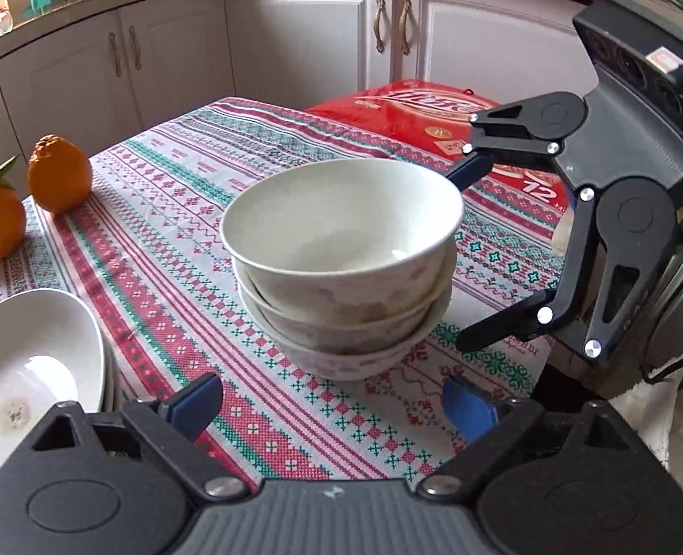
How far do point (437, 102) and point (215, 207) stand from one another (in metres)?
0.44

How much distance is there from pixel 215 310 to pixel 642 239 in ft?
0.82

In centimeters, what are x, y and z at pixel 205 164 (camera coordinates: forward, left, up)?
(39.8, 15.7, 13.3)

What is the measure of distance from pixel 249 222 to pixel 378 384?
0.373 ft

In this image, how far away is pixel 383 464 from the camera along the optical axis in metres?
0.17

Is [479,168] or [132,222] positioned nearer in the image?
[479,168]

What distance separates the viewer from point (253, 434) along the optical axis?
0.18 meters

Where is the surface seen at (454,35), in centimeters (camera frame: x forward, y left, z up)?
(65.8, -24.8, 53.1)

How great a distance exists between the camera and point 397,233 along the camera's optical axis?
205mm

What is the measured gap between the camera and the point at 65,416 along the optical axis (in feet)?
0.24

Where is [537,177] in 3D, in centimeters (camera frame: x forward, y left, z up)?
(41.5, -25.0, 12.9)

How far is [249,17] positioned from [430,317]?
3.875 feet

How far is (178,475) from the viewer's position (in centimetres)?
6.1

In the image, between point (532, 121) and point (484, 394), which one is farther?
point (532, 121)

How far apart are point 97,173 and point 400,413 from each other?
0.46 meters

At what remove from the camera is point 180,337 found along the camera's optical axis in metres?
0.23

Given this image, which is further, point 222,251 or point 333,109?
point 333,109

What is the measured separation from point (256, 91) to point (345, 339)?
48.07 inches

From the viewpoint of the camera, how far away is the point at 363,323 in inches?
5.56

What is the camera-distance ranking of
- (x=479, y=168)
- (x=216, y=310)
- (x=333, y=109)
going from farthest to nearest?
(x=333, y=109) → (x=216, y=310) → (x=479, y=168)

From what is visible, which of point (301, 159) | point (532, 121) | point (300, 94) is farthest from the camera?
point (300, 94)

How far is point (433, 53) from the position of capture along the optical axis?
71.9 centimetres

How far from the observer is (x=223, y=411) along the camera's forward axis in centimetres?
19.0
